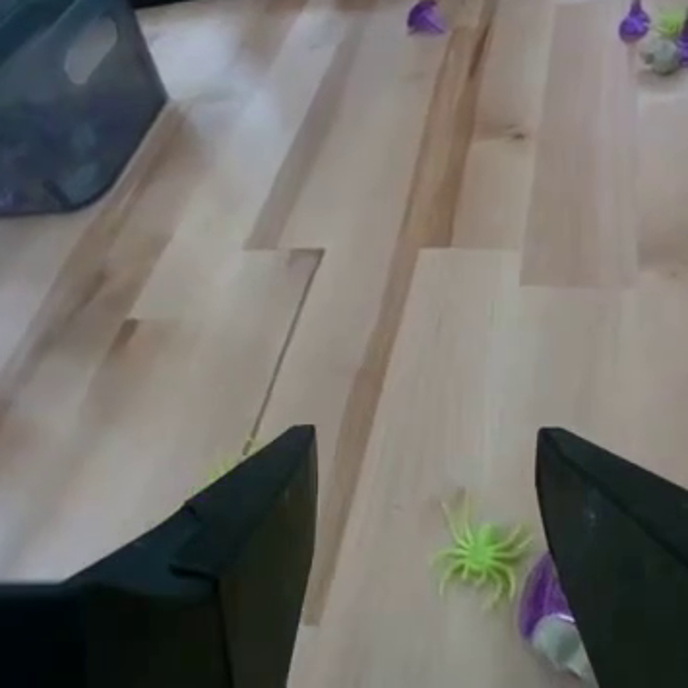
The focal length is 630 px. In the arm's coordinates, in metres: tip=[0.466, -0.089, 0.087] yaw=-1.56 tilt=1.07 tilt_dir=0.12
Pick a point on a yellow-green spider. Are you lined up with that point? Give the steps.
Yellow-green spider: pixel (483, 555)
Spot straight below the gripper: (473, 614)
Error right in the image ≈ 0.004 m
Error up in the image ≈ 0.015 m
Image right, in the arm's axes = (cos(yaw), sin(yaw)) = (cos(-1.56), sin(-1.56)) = (0.011, -1.000)
Image up, in the arm's axes = (-sin(yaw), cos(yaw)) = (1.000, 0.011)
Move = error right × image right + error up × image up = 0.004 × (0.011, -1.000) + 0.015 × (1.000, 0.011) = (0.015, -0.004) m
New position = tip + move = (0.466, -0.089) + (0.015, -0.004) = (0.481, -0.093) m
Length of the move = √(0.015² + (-0.004)²) = 0.016 m
Lined up (within 0.02 m)? 0.016 < 0.02, so yes
